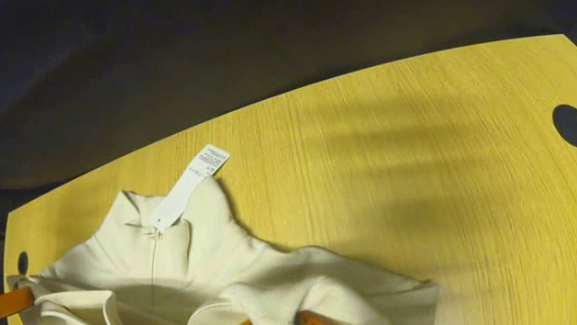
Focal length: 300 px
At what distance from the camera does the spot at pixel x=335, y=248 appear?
8.9 inches, roughly.

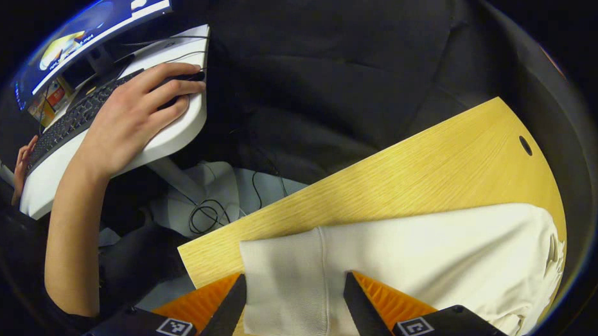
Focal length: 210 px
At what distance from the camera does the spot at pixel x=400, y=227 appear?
5.7 inches, roughly.

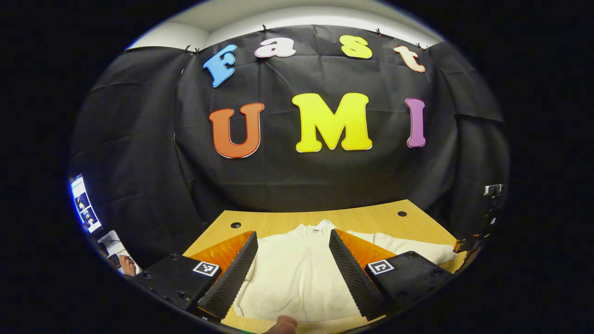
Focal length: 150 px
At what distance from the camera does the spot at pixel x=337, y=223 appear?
23.0 inches, roughly.

